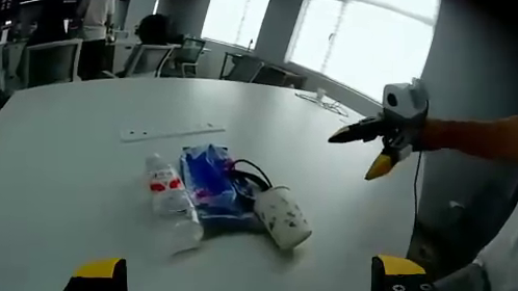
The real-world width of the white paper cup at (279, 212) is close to 0.057 m.
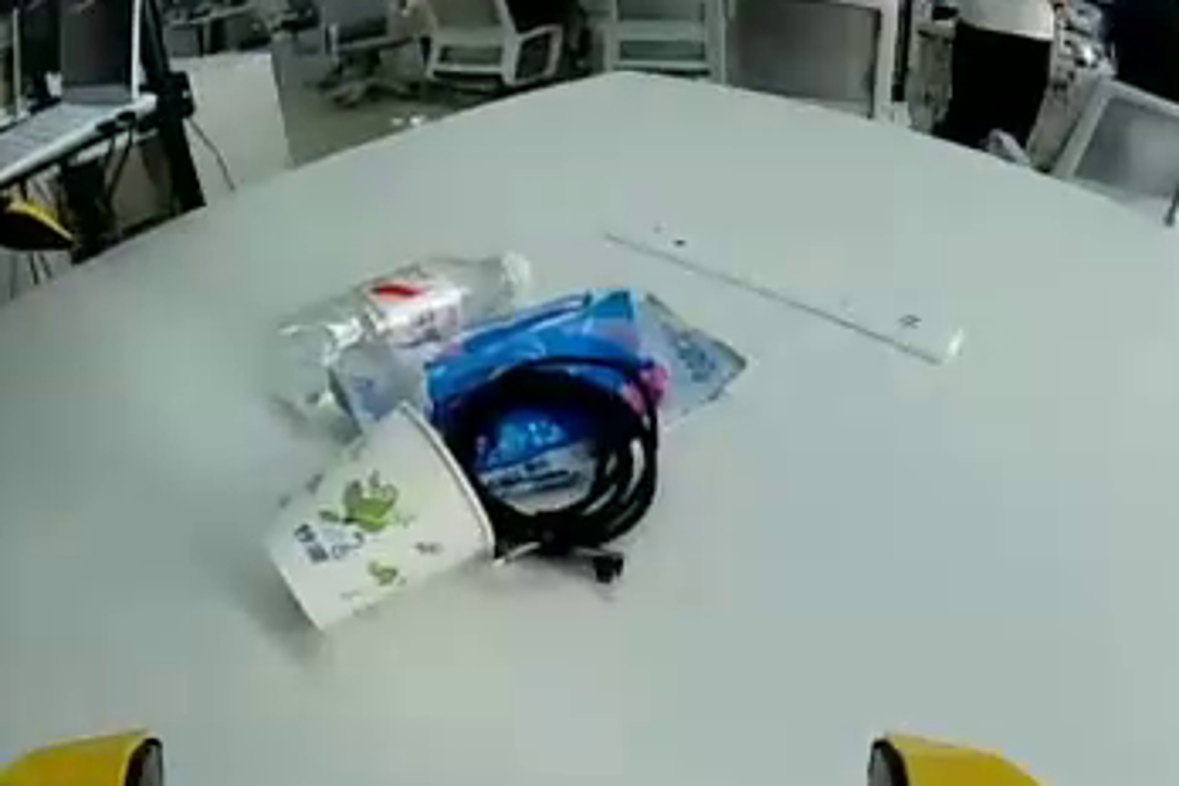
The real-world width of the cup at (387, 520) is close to 0.057 m.
